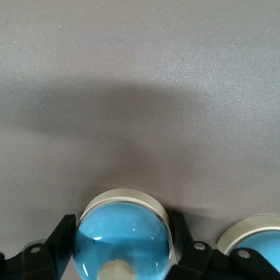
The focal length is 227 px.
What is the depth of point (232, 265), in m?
0.103
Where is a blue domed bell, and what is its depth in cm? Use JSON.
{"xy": [122, 242], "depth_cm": 11.7}
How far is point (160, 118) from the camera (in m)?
0.138
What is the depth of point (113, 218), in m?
0.123
